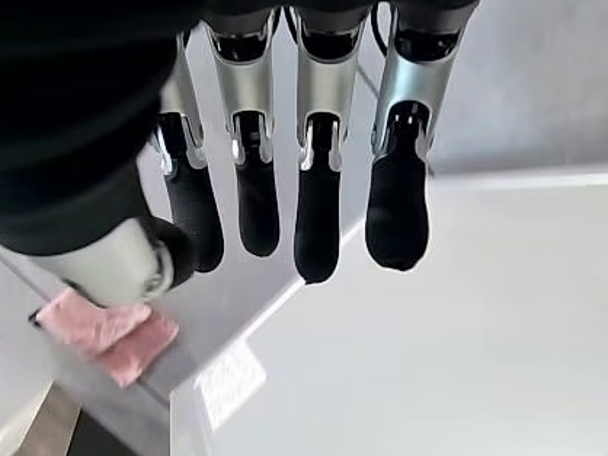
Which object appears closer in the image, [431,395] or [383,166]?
[383,166]

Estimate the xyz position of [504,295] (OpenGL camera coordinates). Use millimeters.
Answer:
(175, -59, -410)

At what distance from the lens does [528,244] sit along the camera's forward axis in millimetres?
447

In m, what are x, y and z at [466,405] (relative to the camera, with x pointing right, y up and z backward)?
(0.119, -0.130, -0.337)

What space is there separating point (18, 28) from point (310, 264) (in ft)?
0.342

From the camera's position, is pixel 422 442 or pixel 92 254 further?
pixel 422 442

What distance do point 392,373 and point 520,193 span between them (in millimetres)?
261

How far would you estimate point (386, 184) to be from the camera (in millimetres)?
122

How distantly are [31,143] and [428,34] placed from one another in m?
0.084

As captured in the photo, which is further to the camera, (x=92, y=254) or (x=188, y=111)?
(x=188, y=111)

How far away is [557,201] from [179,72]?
44.5 cm

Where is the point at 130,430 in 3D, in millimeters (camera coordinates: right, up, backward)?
(-537, -625, -1372)

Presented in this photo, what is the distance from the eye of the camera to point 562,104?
0.447 m

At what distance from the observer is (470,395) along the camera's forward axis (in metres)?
0.342

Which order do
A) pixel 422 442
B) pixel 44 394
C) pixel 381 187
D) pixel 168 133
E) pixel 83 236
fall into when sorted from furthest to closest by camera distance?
1. pixel 44 394
2. pixel 422 442
3. pixel 168 133
4. pixel 381 187
5. pixel 83 236

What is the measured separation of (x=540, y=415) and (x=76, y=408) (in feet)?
4.471

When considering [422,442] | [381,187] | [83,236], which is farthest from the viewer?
[422,442]

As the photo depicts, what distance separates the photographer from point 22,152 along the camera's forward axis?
0.070 metres

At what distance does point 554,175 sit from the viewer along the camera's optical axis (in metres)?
0.499

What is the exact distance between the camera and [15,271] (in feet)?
4.180

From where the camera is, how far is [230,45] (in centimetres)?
12.3

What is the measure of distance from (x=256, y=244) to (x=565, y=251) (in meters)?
0.344

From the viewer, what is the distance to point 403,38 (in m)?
0.109
